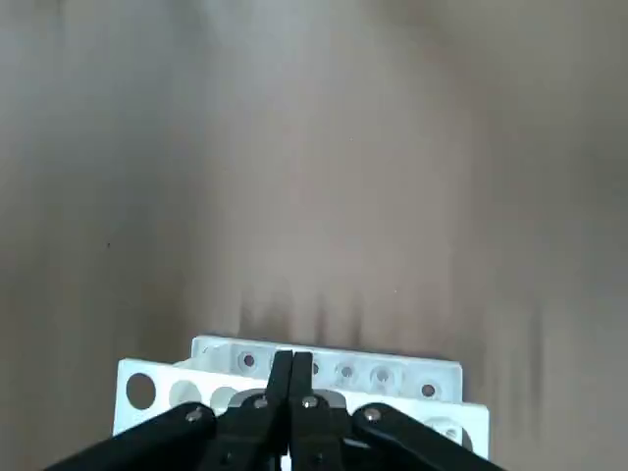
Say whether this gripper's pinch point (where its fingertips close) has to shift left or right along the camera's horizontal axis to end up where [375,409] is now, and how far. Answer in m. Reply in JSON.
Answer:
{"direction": "right", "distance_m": 0.025}

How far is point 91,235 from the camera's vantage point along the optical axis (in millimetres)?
369

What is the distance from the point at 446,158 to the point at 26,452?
0.47 metres

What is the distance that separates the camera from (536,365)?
27.2cm

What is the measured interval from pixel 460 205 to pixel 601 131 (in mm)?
111

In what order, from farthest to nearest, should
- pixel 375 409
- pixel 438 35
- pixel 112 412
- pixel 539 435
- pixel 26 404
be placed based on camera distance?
pixel 26 404
pixel 112 412
pixel 438 35
pixel 539 435
pixel 375 409

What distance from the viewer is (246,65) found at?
0.34 meters

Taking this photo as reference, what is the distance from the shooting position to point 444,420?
0.639ft

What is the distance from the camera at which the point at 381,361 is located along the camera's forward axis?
0.29 meters

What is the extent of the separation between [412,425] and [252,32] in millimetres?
352

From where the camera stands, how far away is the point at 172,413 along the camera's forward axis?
10.3 cm

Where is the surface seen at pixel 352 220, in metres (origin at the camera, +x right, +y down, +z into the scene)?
(0.031, -0.014, 0.311)

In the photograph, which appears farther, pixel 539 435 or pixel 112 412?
pixel 112 412

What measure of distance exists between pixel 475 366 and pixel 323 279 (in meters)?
0.13

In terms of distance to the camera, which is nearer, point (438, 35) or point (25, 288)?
point (438, 35)

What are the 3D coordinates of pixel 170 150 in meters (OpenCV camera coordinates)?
(-0.136, -0.081, 0.356)

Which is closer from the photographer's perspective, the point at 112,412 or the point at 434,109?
the point at 434,109

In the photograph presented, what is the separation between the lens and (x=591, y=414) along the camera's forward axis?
10.30 inches

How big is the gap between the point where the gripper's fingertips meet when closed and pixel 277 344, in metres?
0.16

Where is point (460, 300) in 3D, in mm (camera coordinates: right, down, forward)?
(110, 48, 287)

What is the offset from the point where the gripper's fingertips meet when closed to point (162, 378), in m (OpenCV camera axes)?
(-0.085, 0.032, 0.075)

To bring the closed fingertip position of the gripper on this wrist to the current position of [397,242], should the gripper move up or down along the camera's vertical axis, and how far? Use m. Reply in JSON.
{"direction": "up", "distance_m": 0.050}

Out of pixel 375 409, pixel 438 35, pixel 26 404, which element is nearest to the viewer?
pixel 375 409

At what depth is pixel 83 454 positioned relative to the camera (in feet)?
0.29

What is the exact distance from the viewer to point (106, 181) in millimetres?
370

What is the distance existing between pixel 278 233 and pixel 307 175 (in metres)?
0.06

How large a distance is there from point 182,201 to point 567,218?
316mm
